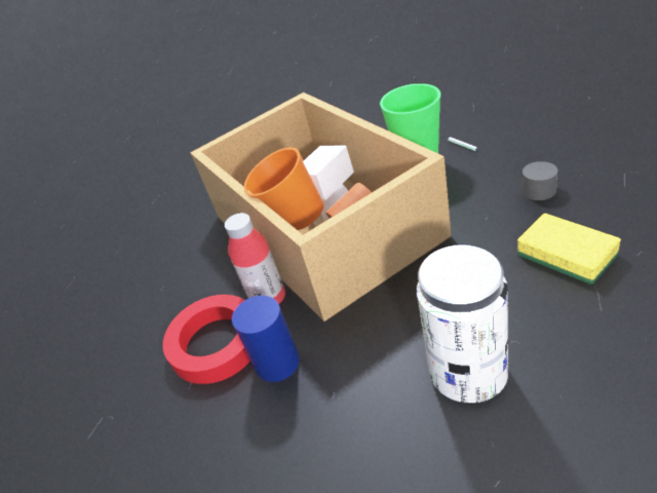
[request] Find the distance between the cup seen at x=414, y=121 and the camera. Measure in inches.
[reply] 29.4 inches.
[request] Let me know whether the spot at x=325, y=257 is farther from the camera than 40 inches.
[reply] No.
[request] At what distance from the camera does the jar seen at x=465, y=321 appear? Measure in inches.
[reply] 17.7 inches.
